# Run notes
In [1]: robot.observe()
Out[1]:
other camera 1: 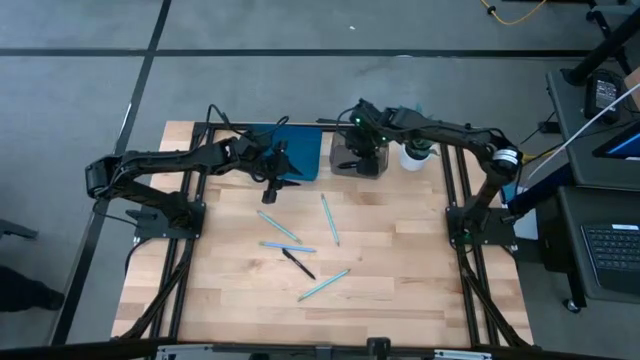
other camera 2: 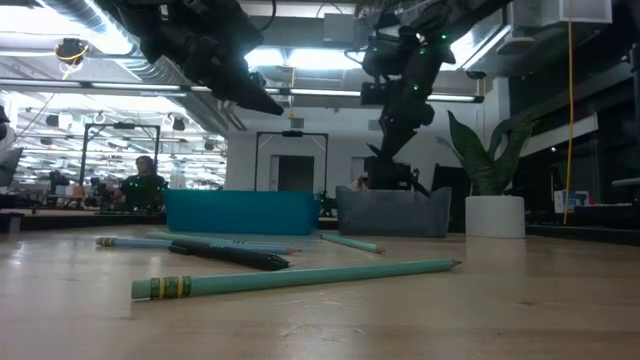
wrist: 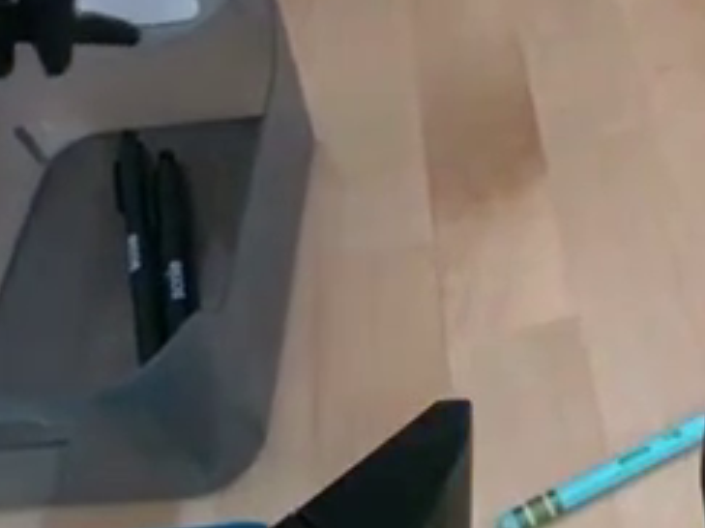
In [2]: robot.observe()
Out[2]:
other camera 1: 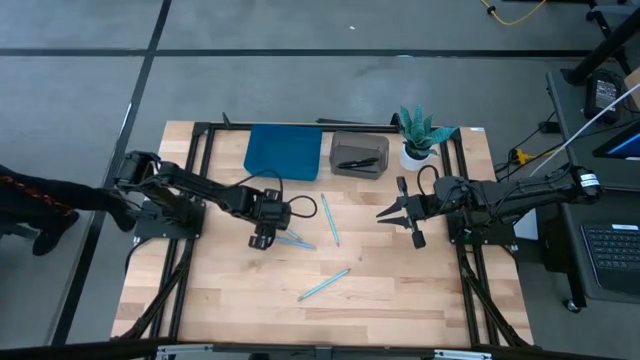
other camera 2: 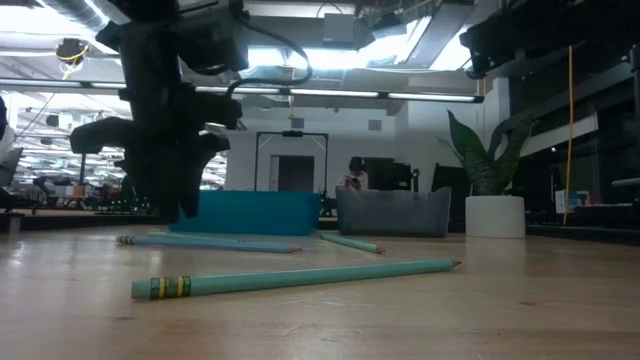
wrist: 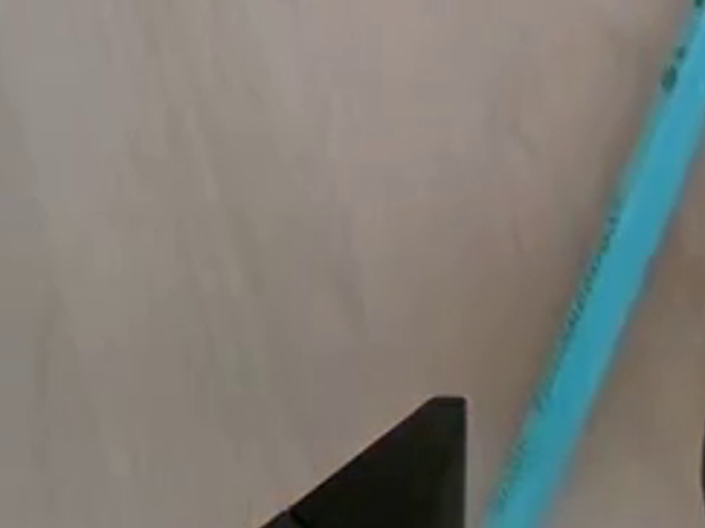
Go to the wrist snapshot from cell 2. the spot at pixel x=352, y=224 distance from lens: 13.7 cm
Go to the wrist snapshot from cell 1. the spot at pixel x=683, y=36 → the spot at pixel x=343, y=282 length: 18.4 cm
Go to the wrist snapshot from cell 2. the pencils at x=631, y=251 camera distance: 12.2 cm
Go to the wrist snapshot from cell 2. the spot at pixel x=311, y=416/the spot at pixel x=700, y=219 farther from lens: The spot at pixel x=311, y=416
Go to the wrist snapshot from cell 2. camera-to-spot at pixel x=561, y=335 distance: 12.9 cm
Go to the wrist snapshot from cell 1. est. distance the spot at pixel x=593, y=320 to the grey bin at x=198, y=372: 13.5 cm
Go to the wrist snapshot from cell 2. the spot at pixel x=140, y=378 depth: 15.1 cm
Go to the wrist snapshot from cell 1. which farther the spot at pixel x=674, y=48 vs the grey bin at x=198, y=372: The spot at pixel x=674, y=48
